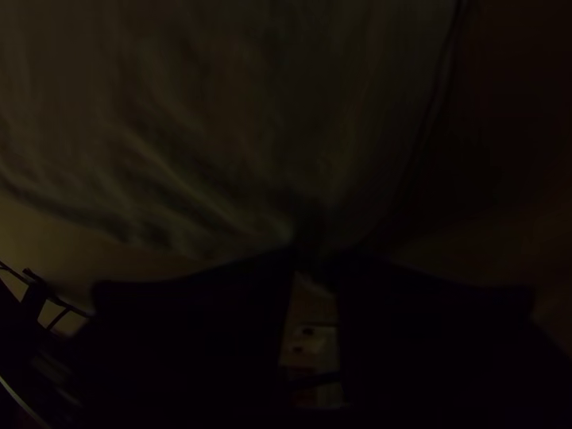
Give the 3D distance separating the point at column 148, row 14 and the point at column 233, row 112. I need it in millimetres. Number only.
44
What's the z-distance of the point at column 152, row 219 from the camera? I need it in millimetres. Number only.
112
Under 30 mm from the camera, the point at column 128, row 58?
No.
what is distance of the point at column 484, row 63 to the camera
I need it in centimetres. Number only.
5.8
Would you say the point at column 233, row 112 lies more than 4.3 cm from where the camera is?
Yes.
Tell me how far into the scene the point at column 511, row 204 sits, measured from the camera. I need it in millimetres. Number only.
94
